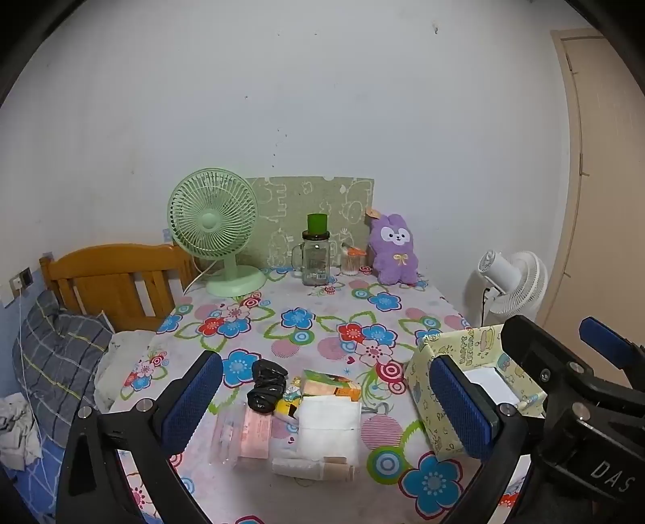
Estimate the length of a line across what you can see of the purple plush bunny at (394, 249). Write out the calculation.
Real span ≈ 11.6 cm
Opposite edges: (374, 253), (413, 247)
Span in pixels = √((413 - 374)² + (253 - 247)²) = 39 px
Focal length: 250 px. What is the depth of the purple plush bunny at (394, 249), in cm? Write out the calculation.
Distance = focal length × real span / span in pixels = 250 × 11.6 / 39 = 74.4 cm
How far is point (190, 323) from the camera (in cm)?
49.3
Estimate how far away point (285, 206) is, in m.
0.713
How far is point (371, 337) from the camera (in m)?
0.476
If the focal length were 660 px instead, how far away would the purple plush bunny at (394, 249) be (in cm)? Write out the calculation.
Distance = focal length × real span / span in pixels = 660 × 11.6 / 39 = 196.3 cm
